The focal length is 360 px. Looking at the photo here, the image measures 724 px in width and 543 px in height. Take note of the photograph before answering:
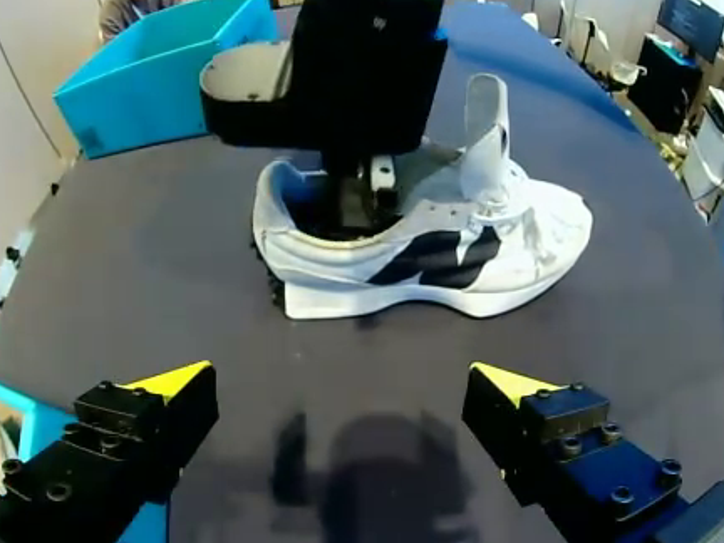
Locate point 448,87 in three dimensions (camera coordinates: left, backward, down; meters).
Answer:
(-0.137, -0.483, -0.279)

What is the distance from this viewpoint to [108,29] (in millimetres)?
1079

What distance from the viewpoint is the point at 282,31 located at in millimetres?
678

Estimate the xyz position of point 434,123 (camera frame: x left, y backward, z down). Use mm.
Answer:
(-98, -431, -193)

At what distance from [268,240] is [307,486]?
6.94 inches

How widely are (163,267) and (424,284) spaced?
257mm

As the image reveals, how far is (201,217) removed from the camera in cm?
35.8

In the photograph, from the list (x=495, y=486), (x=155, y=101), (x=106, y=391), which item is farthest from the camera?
(x=155, y=101)

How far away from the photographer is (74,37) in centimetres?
128.2

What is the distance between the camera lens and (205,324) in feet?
0.94

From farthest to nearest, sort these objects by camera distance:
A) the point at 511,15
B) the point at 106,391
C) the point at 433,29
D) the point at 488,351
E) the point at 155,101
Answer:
the point at 511,15
the point at 155,101
the point at 488,351
the point at 433,29
the point at 106,391

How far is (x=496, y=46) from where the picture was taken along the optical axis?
588 mm

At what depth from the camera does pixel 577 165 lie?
0.38 metres

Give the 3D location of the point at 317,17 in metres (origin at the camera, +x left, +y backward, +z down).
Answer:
(0.016, -0.111, -0.098)

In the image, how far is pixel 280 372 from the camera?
0.867 feet

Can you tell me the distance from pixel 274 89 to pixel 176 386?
4.96 inches

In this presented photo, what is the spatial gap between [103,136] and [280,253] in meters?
0.44

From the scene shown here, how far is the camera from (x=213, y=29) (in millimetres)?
591

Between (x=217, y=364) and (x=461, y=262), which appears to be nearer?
(x=461, y=262)

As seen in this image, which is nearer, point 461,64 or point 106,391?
point 106,391

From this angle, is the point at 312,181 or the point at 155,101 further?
the point at 155,101

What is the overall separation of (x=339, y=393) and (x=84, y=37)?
8.433ft

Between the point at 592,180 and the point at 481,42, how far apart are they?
0.43 meters
